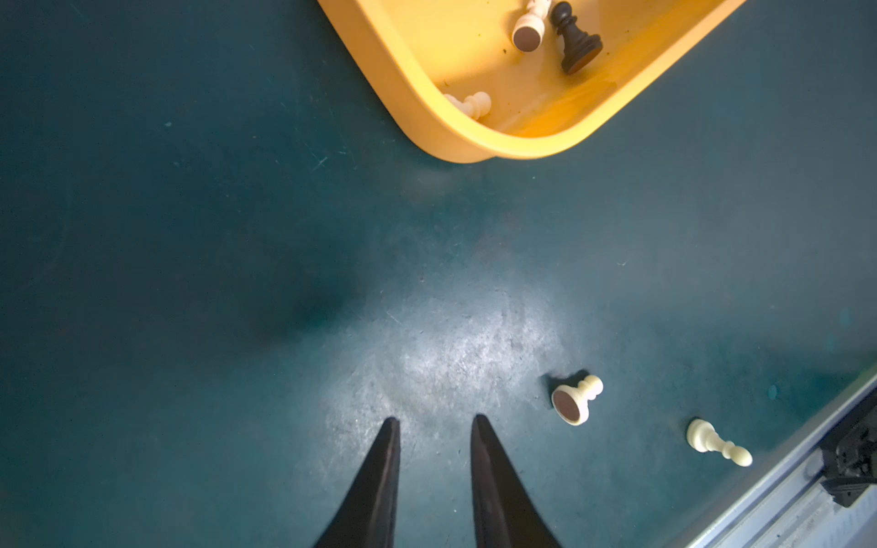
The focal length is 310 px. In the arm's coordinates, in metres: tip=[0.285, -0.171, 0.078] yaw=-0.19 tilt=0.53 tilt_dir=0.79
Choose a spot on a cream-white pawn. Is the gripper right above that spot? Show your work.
Cream-white pawn: at (705, 440)
Spot straight below the gripper: (395, 366)
Offset right in the image ≈ 0.220 m
Offset up in the image ≈ -0.072 m
Image right, in the arm's axes = (cos(yaw), sin(yaw)) = (cos(-0.19), sin(-0.19)) = (0.982, -0.189)
Image up, in the arm's axes = (-sin(yaw), cos(yaw)) = (0.189, 0.982)
Move = offset right * image right + offset up * image up = 0.220 * (0.982, -0.189) + (-0.072) * (0.189, 0.982) = (0.202, -0.112) m
Goal = tip + move = (0.285, -0.171) + (0.202, -0.112) = (0.487, -0.283) m
Distance to move = sqrt(0.202^2 + (-0.112)^2) = 0.231 m
Lined up (within 0.02 m)? 0.231 >= 0.02, so no
